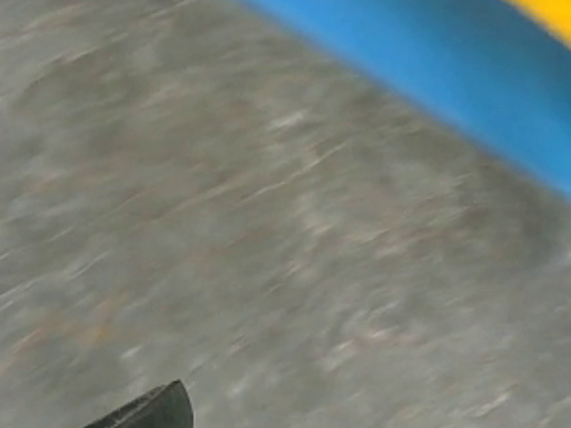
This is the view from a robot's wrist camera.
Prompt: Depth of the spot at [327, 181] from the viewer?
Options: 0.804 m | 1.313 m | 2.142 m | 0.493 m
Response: 0.493 m

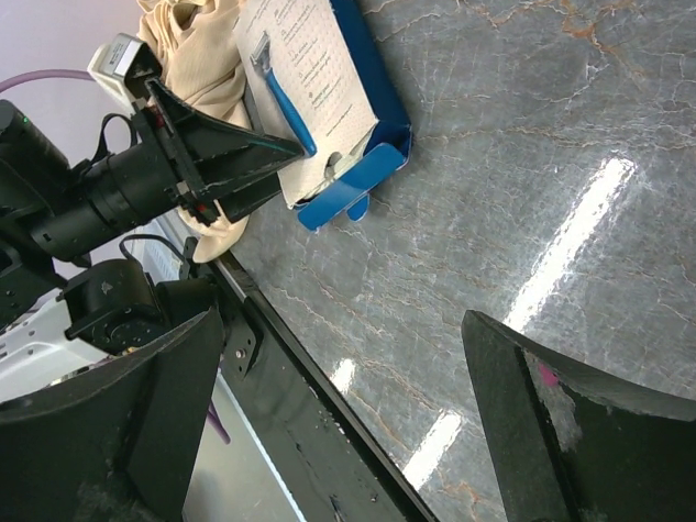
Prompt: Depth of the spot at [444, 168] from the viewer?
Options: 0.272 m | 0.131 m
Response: 0.272 m

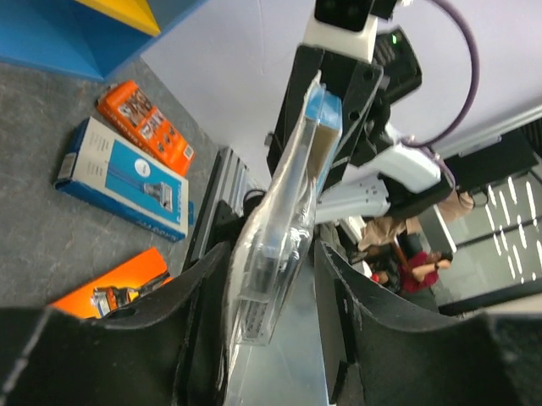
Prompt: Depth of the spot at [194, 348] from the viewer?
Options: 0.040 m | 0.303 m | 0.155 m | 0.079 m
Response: 0.079 m

